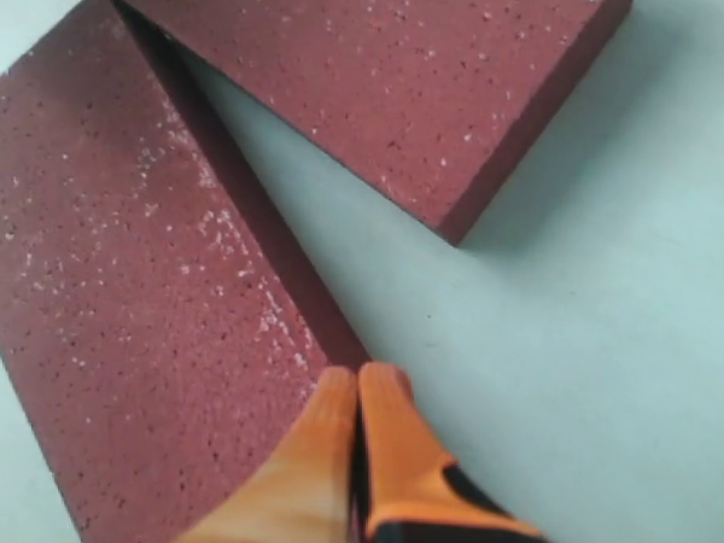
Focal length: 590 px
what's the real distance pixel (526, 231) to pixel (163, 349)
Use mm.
150
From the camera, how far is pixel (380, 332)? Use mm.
253
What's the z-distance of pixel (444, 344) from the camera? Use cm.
24.6
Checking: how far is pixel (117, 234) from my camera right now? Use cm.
24.0
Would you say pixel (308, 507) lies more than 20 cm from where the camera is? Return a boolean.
False
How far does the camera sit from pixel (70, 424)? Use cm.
23.9
